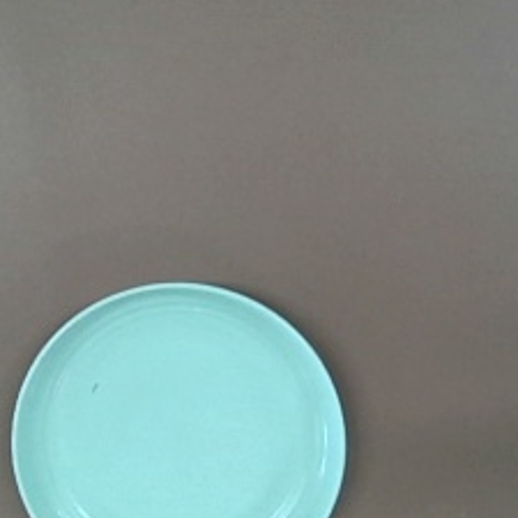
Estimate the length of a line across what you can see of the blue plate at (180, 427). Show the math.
Real size ≈ 19.8 cm
Opposite edges: (12, 444), (344, 444)
Apparent size = 344 - 12 = 332 px
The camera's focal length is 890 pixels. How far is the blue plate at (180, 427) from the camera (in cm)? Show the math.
Depth = focal length · real size / apparent size = 890 · 19.8 / 332 = 53.1 cm
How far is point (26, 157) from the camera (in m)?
0.536
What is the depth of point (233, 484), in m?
0.550
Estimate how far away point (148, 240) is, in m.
0.539
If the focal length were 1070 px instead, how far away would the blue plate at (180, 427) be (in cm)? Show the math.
Depth = focal length · real size / apparent size = 1070 · 19.8 / 332 = 63.8 cm
